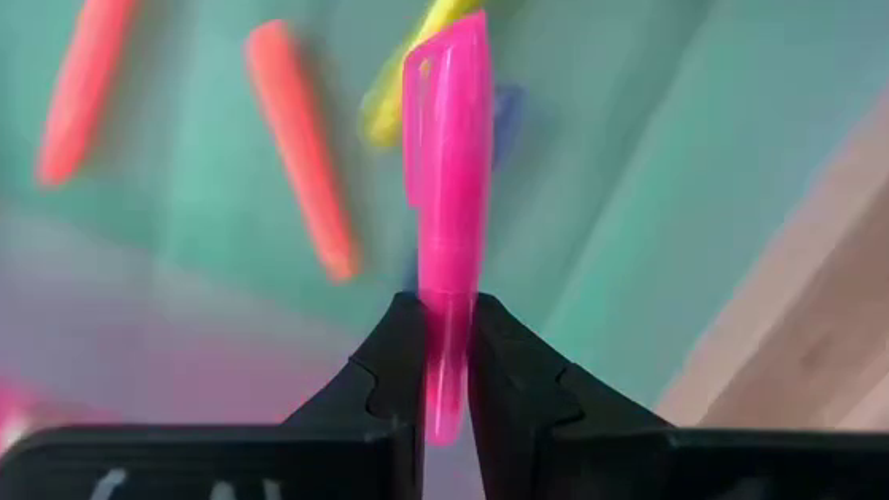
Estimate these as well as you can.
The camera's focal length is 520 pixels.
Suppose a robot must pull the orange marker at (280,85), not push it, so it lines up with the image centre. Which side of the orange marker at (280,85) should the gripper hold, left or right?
right
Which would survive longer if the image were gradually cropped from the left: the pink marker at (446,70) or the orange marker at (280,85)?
the pink marker
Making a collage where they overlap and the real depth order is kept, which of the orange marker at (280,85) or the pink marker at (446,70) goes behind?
the orange marker
